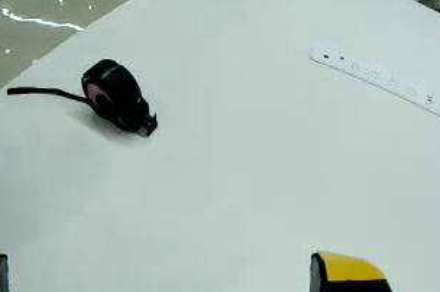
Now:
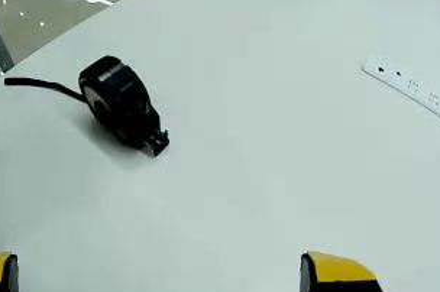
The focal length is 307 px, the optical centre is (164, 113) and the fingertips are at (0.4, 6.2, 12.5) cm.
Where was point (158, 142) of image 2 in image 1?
[149, 124]
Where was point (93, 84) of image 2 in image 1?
[96, 81]
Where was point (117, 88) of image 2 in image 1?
[116, 83]
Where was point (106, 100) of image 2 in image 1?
[108, 93]
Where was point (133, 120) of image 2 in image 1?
[130, 108]
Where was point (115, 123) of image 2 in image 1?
[114, 113]
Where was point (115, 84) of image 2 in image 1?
[114, 79]
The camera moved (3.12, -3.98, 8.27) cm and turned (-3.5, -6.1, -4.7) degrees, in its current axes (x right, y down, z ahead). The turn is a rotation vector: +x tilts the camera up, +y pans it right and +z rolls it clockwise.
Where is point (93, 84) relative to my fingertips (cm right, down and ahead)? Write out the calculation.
Same point in image 1: (96, 81)
Lens distortion: small
With the camera's turn undone = (96, 81) rotated by (3.5, 6.1, 4.7) degrees = (133, 59)
Shift in x = 133 - 93 = 40 px
Pixels from centre = 133 - 164 = -31 px
Depth = (focal length * move right - pixels from centre * move ahead) / shift = (307 * 3.12 - (-31) * 8.27) / 40 = (957.84 - (-256.37)) / 40 = 1214.21 / 40 = 30.4 cm
Right of the camera = (x - centre x) * depth / focal length = (93 - 164) * 30.4 / 307 = -7.0 cm
Down from the camera = (y - centre y) * depth / focal length = (84 - 113) * 30.4 / 307 = -2.9 cm
From the fingertips = (right, down, depth) - fingertips = (-7.0, -2.9, 30.4) - (0.4, 6.2, 12.5) = (-7.4, -9.1, 17.9) cm
Would closing now pinch that exact spot? no
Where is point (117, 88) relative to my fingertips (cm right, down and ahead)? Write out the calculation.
Same point in image 1: (116, 83)
Lens distortion: small
With the camera's turn undone = (116, 83) rotated by (3.5, 6.1, 4.7) degrees = (152, 62)
Shift in x = 152 - 117 = 35 px
Pixels from centre = 152 - 164 = -12 px
Depth = (focal length * move right - pixels from centre * move ahead) / shift = (307 * 3.12 - (-12) * 8.27) / 35 = (957.84 - (-99.24)) / 35 = 1057.08 / 35 = 30.2 cm
Right of the camera = (x - centre x) * depth / focal length = (117 - 164) * 30.2 / 307 = -4.6 cm
Down from the camera = (y - centre y) * depth / focal length = (88 - 113) * 30.2 / 307 = -2.5 cm
From the fingertips = (right, down, depth) - fingertips = (-4.6, -2.5, 30.2) - (0.4, 6.2, 12.5) = (-5.0, -8.7, 17.7) cm
Would closing now pinch that exact spot? no
